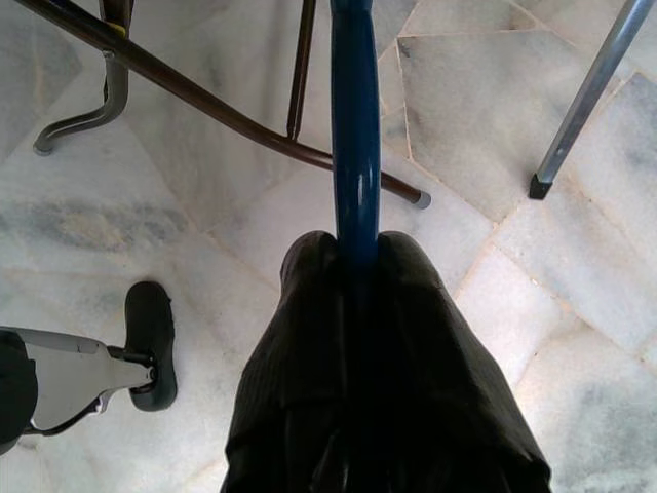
Next: the surface at (341,101) or the surface at (248,168), which is closer to the camera?
A) the surface at (248,168) B) the surface at (341,101)
B

Could you check which is nearer to the camera, the surface at (250,254) or the surface at (146,358)?
A) the surface at (146,358) B) the surface at (250,254)
A

What distance is the surface at (44,459) from the camera at?
A) 62.5 cm B) 14.9 cm C) 30.5 cm
A

Camera-to-surface at (569,235) range?
A) 62.1 cm B) 234.8 cm C) 120.7 cm D) 31.9 cm
A

distance the surface at (341,101) and the surface at (248,168)
A) 57.4 cm B) 83.8 cm
A

